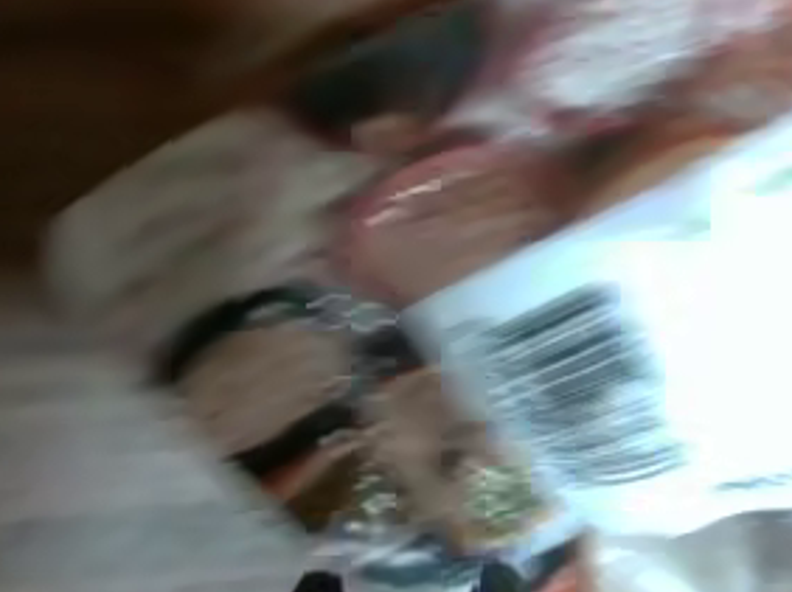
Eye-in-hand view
Q: Exceeds 30 mm in width: the barcode?
(1) Yes (2) No
A: 2
